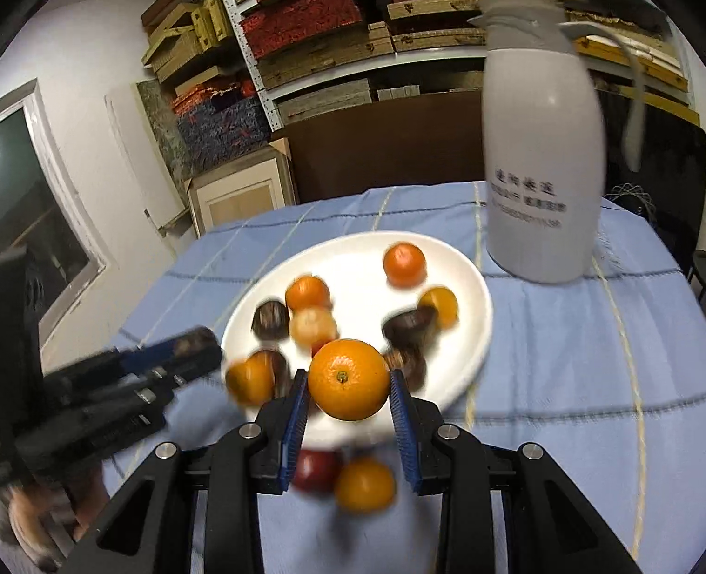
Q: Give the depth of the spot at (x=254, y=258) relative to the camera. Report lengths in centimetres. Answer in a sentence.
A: The range from the camera to the spot at (x=254, y=258) is 46.9 cm.
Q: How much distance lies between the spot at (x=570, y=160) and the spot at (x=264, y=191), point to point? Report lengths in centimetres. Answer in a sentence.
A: A straight line from the spot at (x=570, y=160) to the spot at (x=264, y=191) would be 116.7 cm long.
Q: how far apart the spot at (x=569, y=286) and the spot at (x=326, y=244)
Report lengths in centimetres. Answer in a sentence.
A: The real-world distance between the spot at (x=569, y=286) and the spot at (x=326, y=244) is approximately 29.5 cm.
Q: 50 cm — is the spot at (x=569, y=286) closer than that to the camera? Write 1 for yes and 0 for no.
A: 1
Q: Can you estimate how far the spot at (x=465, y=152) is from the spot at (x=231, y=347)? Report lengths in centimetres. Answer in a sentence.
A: The distance from the spot at (x=231, y=347) to the spot at (x=465, y=152) is 98.6 cm.
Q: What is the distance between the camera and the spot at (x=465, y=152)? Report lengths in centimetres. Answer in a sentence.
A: The distance from the camera to the spot at (x=465, y=152) comes out to 89.6 cm.
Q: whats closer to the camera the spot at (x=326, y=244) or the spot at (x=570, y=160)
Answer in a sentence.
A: Between the spot at (x=326, y=244) and the spot at (x=570, y=160), the lens is nearest to the spot at (x=570, y=160).
